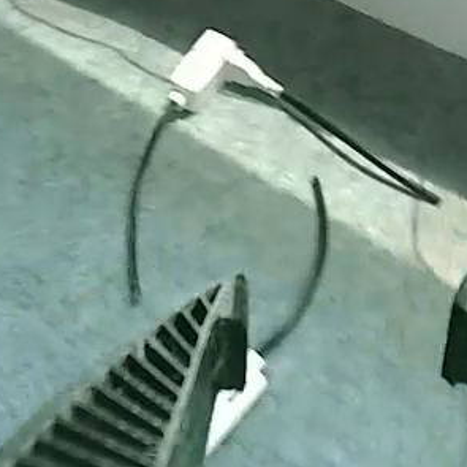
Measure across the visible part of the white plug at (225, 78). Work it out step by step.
True span ≈ 4.9 cm
Edge pixels: (196, 111), (247, 56)
Span in the image = √((247 − 196)² + (111 − 56)²) = 75 px
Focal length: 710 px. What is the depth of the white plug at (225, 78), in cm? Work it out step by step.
Distance from the camera = focal length × true span ÷ span in the image = 710 × 4.9 ÷ 75 = 46.4 cm
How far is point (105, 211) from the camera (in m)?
0.419
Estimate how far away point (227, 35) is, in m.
0.498
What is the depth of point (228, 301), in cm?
12.2
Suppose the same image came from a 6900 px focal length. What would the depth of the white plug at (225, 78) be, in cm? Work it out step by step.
Distance from the camera = focal length × true span ÷ span in the image = 6900 × 4.9 ÷ 75 = 450.8 cm
